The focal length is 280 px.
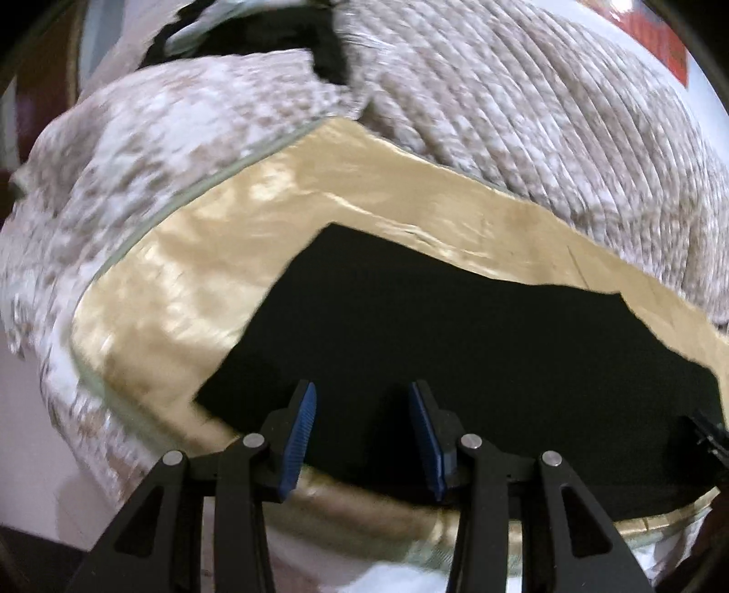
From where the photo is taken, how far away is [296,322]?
0.144 meters

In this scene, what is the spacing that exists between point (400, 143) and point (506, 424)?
454 mm

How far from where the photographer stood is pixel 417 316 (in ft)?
0.526

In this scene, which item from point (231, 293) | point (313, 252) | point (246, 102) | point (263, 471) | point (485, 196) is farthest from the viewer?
point (485, 196)

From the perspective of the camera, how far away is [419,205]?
276mm

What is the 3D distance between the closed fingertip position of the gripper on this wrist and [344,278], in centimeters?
7.1

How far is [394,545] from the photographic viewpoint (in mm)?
81

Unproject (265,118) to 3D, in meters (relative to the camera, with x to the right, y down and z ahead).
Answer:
(-0.102, -0.210, 0.237)

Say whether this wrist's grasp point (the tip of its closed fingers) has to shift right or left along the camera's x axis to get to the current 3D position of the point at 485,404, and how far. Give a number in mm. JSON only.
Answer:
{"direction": "right", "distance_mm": 64}

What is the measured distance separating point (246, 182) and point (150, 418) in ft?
0.673

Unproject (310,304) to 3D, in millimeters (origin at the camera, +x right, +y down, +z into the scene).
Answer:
(-27, -5, 154)

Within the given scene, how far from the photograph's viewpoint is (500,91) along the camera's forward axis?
0.321 metres

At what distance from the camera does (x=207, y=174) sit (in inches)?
7.59

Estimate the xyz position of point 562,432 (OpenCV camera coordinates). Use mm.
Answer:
(113, 66, 117)

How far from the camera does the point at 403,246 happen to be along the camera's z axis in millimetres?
212

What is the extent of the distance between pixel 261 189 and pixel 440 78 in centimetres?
37.9

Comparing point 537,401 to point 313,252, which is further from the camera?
point 313,252

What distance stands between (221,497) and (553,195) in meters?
0.557

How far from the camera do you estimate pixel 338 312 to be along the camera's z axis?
0.153 m

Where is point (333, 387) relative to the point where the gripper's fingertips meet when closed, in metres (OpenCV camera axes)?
(-0.012, -0.001, -0.007)

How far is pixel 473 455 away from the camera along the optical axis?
6.8 centimetres

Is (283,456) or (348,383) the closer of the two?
(283,456)

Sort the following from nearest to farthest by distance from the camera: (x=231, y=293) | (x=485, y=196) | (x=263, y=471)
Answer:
(x=263, y=471), (x=231, y=293), (x=485, y=196)

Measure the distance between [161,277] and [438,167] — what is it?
15.96 inches

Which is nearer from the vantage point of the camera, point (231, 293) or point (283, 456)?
point (283, 456)

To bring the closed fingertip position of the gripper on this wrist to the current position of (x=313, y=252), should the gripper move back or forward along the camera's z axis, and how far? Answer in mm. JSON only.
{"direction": "forward", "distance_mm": 55}

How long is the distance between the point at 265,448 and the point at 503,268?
0.814 ft
